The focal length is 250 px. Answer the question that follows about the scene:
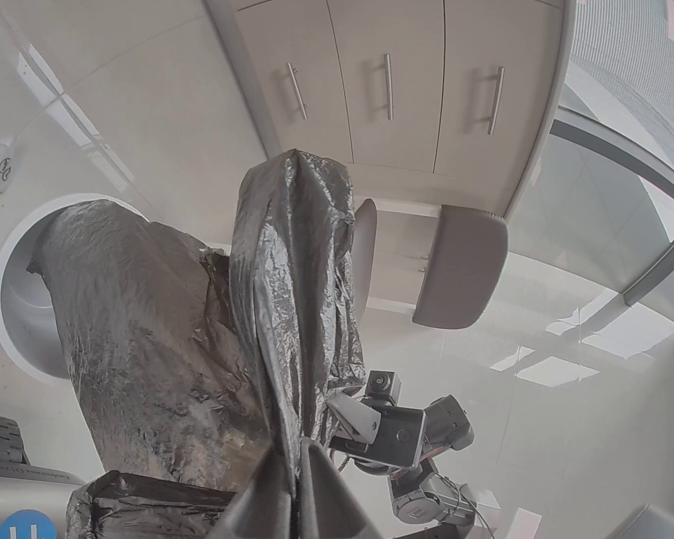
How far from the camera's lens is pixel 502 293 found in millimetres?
1303

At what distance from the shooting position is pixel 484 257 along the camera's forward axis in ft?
2.095

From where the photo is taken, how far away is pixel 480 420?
0.956 m

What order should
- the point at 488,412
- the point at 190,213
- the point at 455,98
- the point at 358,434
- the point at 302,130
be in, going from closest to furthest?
the point at 358,434 → the point at 455,98 → the point at 190,213 → the point at 302,130 → the point at 488,412

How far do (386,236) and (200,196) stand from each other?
63.3 cm

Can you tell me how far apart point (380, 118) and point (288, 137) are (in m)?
0.277

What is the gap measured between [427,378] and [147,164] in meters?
1.291

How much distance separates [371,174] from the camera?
74.5cm

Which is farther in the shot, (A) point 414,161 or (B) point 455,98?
(A) point 414,161

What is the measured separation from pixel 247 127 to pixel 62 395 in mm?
891

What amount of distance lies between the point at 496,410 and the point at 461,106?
1.169 m

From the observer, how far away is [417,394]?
41.86 inches

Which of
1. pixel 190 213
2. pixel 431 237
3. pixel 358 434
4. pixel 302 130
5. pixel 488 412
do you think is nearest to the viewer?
pixel 358 434

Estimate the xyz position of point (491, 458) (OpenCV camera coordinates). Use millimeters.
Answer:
(716, 775, 849)

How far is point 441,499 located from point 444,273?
1.853 feet

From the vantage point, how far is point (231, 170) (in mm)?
720

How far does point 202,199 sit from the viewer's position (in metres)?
0.633

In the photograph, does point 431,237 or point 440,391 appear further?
point 440,391

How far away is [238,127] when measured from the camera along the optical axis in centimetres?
70.0

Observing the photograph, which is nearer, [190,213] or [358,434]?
[358,434]

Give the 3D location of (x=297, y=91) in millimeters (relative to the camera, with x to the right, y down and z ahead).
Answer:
(-82, -447, 573)

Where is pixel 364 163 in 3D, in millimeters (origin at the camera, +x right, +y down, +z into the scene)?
(85, -303, 720)

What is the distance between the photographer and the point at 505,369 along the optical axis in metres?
1.073
